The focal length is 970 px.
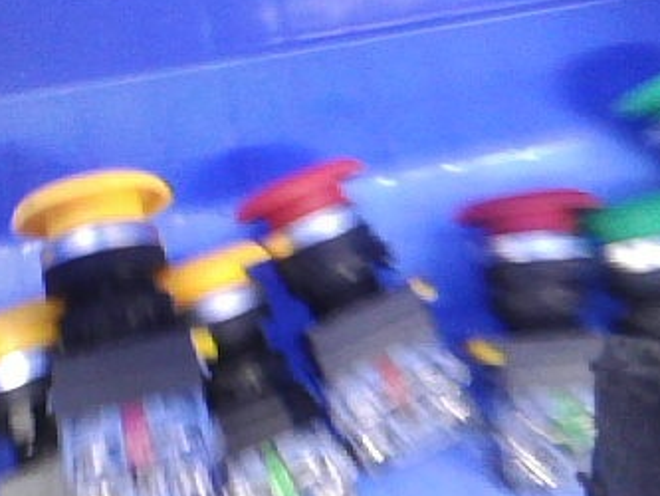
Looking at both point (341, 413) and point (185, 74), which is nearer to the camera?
point (341, 413)

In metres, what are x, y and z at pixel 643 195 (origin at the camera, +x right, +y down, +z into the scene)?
(0.082, -0.014, 0.264)

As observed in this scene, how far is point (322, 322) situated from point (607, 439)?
0.145 meters

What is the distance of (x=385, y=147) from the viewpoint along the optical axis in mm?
285

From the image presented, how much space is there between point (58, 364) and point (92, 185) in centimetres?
3.9

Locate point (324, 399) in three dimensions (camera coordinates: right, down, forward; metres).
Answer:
(-0.002, 0.038, 0.247)

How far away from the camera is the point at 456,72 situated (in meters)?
0.293

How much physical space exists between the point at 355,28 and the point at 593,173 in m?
0.082

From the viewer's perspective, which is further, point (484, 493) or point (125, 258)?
point (484, 493)

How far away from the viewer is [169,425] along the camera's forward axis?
0.205 m

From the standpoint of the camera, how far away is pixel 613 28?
0.302m

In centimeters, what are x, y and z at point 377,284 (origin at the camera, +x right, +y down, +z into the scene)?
(1.2, 0.9, 25.0)

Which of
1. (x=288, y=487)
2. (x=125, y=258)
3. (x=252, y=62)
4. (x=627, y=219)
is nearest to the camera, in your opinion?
(x=125, y=258)

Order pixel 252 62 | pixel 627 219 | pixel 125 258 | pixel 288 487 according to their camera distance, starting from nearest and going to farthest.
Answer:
pixel 125 258 < pixel 288 487 < pixel 627 219 < pixel 252 62

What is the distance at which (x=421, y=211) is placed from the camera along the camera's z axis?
0.922ft

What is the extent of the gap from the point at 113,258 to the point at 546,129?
14.3cm

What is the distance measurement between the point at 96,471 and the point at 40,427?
0.108 ft

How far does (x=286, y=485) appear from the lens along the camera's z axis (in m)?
0.236

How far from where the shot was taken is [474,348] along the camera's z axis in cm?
26.3

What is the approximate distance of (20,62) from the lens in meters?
0.251

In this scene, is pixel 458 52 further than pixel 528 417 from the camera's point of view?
Yes

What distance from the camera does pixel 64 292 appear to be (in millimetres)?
214

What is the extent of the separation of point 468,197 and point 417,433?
0.075m
